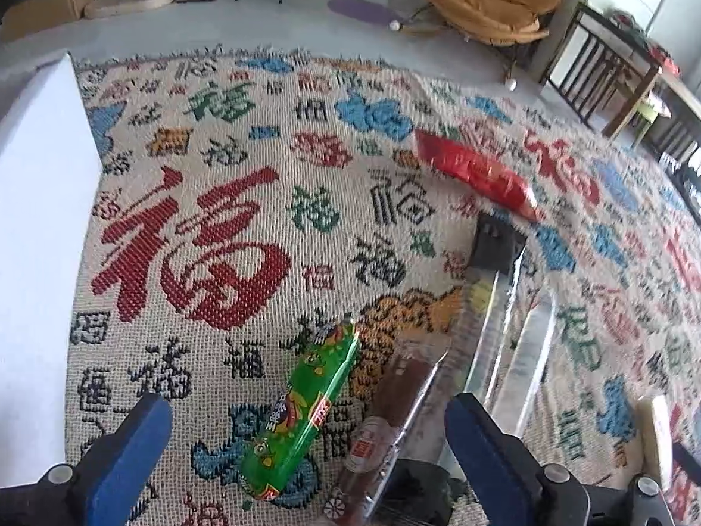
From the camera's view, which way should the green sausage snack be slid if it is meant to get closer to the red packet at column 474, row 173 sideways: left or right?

right

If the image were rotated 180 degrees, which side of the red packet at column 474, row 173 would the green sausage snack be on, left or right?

right

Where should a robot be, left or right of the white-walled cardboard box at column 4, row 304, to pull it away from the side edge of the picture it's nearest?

right

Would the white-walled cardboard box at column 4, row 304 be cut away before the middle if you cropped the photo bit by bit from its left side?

yes

